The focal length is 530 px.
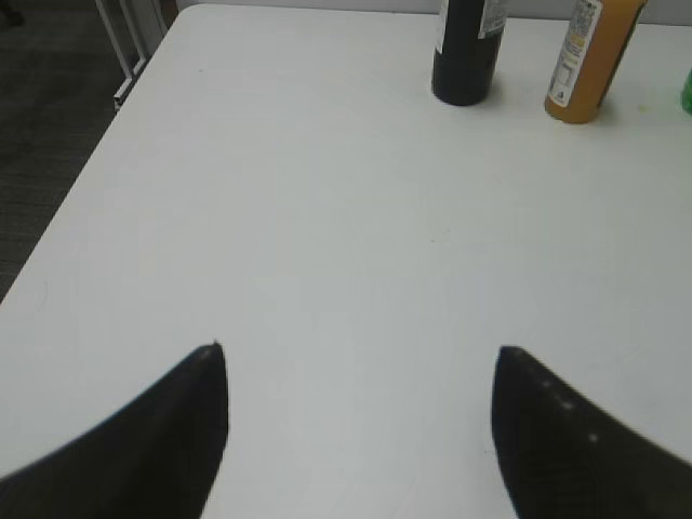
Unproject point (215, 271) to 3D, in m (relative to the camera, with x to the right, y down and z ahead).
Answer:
(-0.098, 0.023, 0.399)

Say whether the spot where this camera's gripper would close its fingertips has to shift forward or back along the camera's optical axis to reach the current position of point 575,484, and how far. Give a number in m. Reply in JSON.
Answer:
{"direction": "back", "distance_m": 0.040}

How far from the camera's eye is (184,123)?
514mm

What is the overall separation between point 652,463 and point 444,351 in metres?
0.284

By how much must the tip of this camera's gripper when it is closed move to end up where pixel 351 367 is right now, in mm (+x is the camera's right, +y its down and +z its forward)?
(1, 47, 228)

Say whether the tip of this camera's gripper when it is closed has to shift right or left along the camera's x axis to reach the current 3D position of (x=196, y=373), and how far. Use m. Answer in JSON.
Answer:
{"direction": "left", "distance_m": 0.032}

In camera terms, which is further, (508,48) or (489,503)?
(508,48)

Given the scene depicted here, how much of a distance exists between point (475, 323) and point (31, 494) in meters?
0.329

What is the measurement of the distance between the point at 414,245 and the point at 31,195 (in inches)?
52.52

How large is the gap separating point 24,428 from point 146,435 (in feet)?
1.007

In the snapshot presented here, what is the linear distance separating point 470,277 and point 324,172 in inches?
6.29

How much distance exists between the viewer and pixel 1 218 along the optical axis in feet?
4.457

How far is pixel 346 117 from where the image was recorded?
519 millimetres

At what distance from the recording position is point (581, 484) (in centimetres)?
7.8

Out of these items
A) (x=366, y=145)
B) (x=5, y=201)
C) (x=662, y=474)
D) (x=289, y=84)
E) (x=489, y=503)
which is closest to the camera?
(x=662, y=474)

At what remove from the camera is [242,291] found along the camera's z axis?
38.7 cm

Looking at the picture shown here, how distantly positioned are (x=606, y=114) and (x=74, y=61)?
1.809 meters

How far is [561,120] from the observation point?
20.19 inches

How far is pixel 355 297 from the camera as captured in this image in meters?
0.382

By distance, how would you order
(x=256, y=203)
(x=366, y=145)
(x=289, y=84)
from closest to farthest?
1. (x=256, y=203)
2. (x=366, y=145)
3. (x=289, y=84)

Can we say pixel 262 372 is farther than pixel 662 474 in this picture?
Yes

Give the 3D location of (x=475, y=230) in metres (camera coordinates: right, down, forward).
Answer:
(0.102, -0.009, 0.422)

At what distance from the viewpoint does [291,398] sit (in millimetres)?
336

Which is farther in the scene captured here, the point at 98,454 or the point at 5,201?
the point at 5,201

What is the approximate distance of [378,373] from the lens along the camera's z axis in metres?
0.345

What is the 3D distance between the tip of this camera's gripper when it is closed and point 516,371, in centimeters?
3.6

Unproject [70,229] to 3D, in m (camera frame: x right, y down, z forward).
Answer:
(-0.219, -0.010, 0.427)
